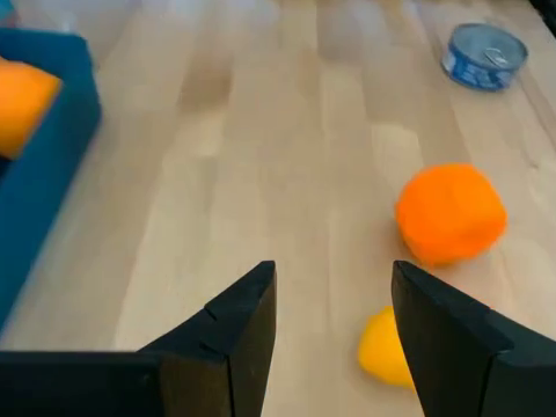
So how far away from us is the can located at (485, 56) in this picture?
about 41.3 cm

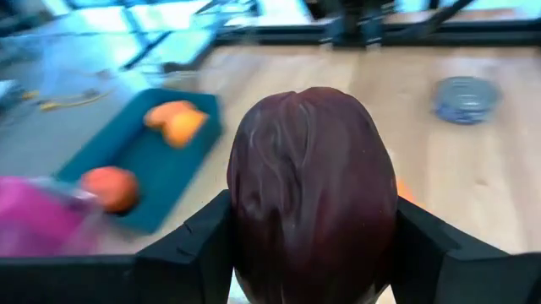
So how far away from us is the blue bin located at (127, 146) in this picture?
about 52.7 cm

